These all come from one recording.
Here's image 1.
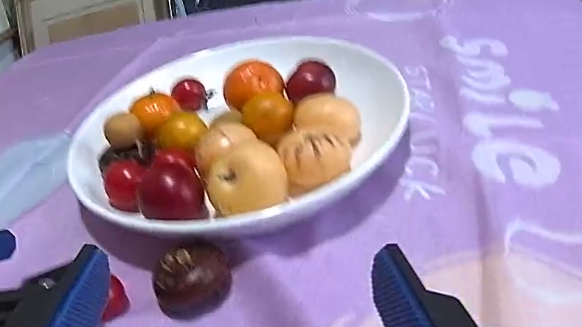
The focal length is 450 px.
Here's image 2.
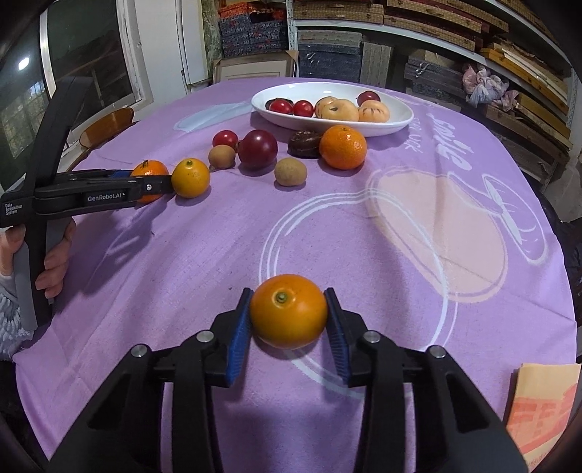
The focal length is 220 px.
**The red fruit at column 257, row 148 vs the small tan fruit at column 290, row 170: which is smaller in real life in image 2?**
small tan fruit

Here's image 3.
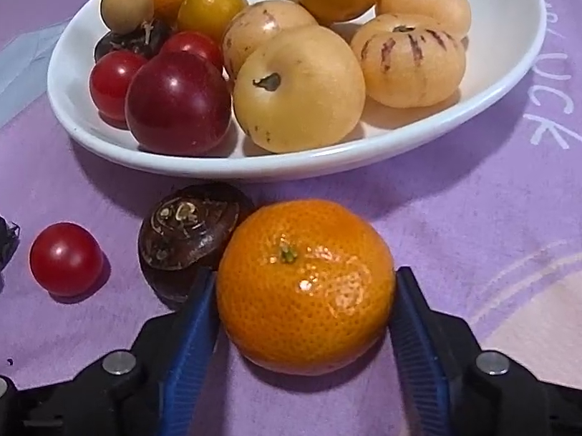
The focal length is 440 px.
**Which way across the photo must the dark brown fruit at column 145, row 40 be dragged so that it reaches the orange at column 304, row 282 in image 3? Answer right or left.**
right

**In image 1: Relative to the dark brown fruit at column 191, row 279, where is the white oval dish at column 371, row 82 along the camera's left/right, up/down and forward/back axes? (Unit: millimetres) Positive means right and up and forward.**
[127, 114, 124]

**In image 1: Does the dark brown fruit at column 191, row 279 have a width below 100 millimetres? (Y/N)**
Y

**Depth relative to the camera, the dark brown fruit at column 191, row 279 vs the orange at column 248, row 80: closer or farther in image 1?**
closer

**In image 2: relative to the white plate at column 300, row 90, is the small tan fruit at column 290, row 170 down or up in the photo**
down

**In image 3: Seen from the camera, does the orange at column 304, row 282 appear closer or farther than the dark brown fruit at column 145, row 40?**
closer

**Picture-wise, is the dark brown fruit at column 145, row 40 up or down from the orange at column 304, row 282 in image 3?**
up

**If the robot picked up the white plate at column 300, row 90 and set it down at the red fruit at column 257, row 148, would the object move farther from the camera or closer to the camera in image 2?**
closer

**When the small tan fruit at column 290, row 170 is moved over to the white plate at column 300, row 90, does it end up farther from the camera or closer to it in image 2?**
farther

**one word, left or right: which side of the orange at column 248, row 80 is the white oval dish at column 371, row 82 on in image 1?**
right

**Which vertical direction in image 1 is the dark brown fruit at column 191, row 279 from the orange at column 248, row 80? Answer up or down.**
down

